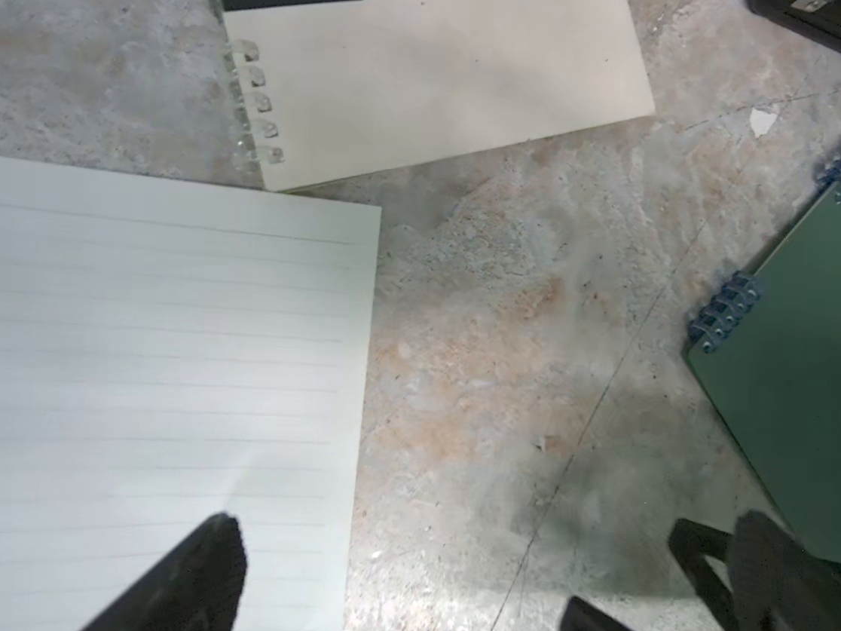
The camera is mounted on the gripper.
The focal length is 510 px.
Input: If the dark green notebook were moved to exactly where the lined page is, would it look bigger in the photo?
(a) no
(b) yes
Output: b
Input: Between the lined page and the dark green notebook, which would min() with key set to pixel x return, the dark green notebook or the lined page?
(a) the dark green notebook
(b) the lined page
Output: b
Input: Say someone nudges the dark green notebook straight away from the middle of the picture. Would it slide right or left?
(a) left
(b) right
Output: b
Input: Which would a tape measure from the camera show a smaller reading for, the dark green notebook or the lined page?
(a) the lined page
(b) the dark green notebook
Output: a
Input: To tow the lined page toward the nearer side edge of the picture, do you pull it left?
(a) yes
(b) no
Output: a
